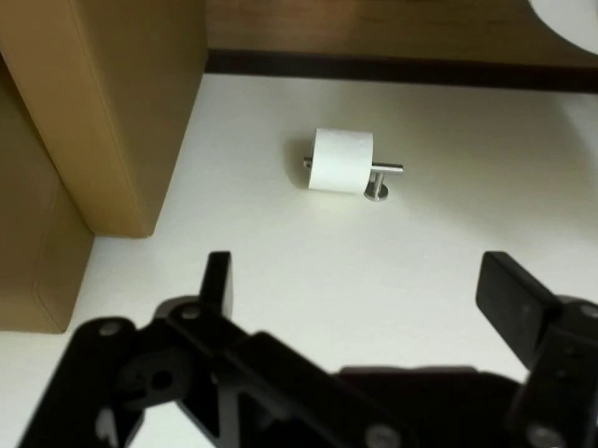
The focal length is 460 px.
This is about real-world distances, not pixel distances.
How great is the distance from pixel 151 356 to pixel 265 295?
0.626 m

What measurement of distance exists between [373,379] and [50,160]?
25.66 inches

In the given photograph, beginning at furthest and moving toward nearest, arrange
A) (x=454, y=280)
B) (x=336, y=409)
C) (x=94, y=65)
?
(x=454, y=280)
(x=94, y=65)
(x=336, y=409)

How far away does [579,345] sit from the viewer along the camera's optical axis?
10.0 cm

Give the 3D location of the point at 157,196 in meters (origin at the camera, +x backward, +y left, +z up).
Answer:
(-0.755, 0.238, 0.047)

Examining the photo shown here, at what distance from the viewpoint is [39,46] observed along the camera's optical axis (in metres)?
0.470

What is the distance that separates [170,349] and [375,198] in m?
0.767

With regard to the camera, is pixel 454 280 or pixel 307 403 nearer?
pixel 307 403

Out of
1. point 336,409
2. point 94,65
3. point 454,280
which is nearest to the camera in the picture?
point 336,409

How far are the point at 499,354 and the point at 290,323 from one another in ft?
1.021

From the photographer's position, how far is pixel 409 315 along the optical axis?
72.1cm

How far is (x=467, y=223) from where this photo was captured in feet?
2.727

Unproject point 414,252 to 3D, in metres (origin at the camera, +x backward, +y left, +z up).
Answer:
(-0.791, -0.196, -0.049)

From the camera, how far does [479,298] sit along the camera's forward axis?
6.48 inches

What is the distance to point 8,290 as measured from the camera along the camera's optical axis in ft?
1.889

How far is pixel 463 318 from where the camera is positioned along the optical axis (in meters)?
0.721

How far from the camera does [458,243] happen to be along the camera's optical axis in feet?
2.640

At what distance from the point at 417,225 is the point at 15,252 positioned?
2.077 feet

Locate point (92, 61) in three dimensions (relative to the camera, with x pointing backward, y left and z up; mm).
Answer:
(-496, 229, 181)

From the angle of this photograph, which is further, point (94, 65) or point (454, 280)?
point (454, 280)

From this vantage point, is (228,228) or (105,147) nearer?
(105,147)

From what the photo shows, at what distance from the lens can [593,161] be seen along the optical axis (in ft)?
3.063

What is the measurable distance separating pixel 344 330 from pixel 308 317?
5.9 centimetres
